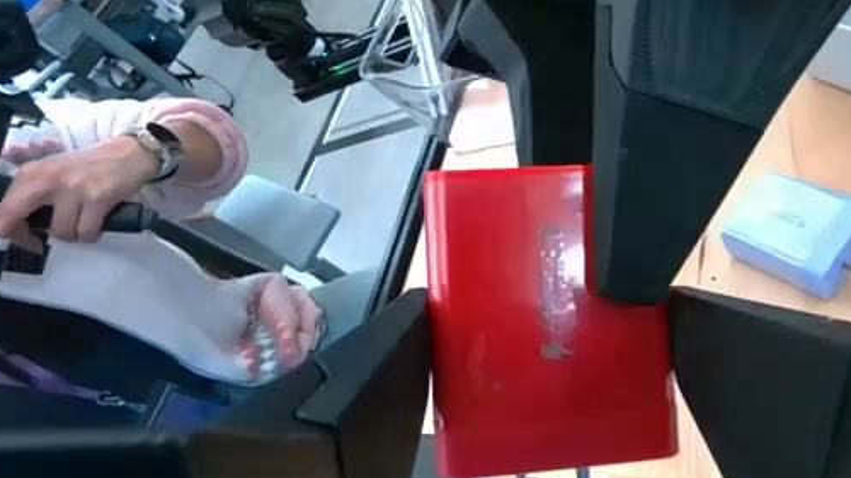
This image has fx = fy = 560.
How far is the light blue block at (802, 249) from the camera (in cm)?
27.2
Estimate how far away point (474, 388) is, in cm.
9.8
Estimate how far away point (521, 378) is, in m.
0.099
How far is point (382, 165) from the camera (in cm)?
220.2
